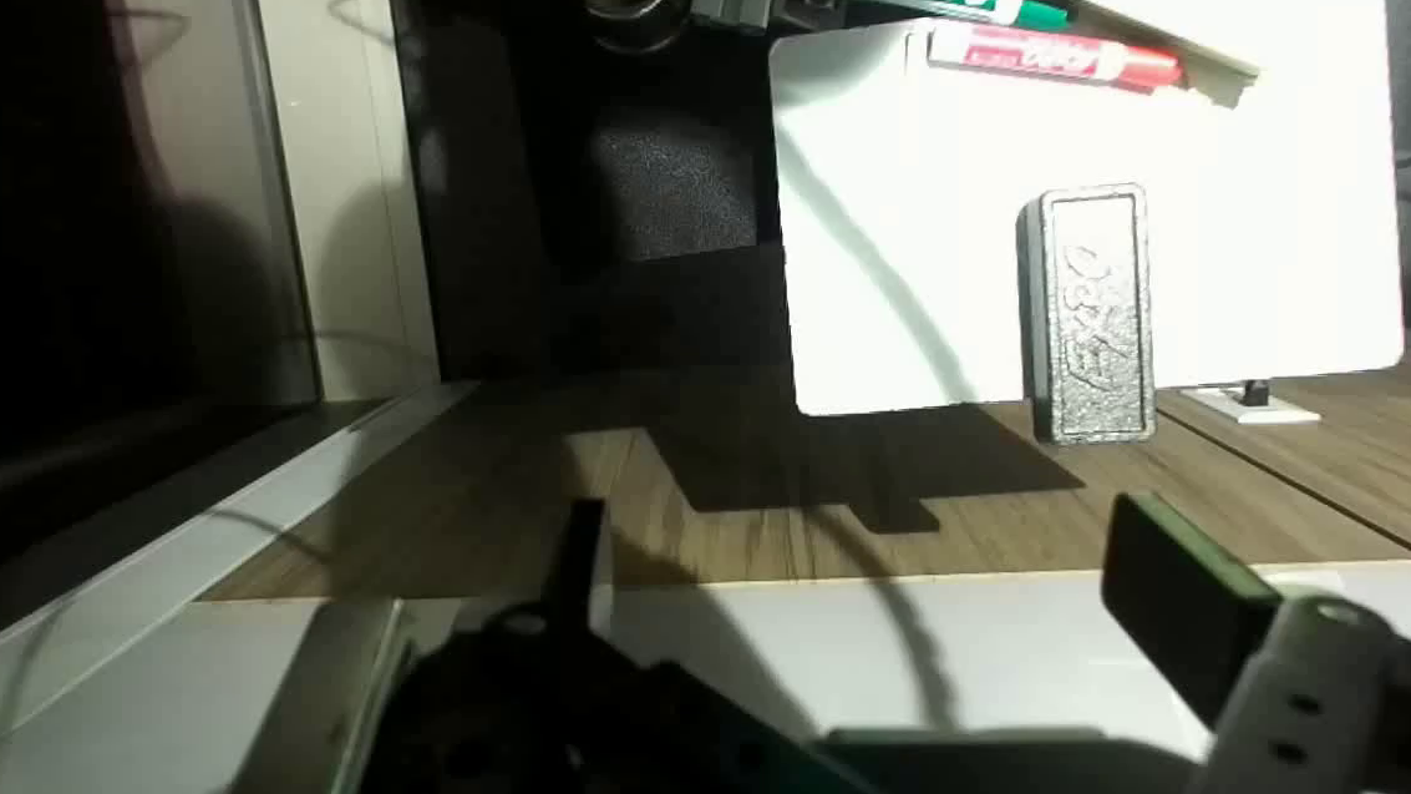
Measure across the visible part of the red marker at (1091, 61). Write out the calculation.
Physical size ≈ 12.5 cm
Endpoints: (927, 40), (1182, 74)
Size in pixels = √((1182 - 927)² + (74 - 40)²) = 257 px
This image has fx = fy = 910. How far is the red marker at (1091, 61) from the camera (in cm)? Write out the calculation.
Distance = focal length × physical size / size in pixels = 910 × 12.5 / 257 = 44.3 cm
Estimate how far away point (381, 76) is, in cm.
150.7
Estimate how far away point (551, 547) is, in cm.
81.9
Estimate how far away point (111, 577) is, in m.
0.73
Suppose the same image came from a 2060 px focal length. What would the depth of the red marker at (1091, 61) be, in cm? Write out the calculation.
Distance = focal length × physical size / size in pixels = 2060 × 12.5 / 257 = 100.2 cm
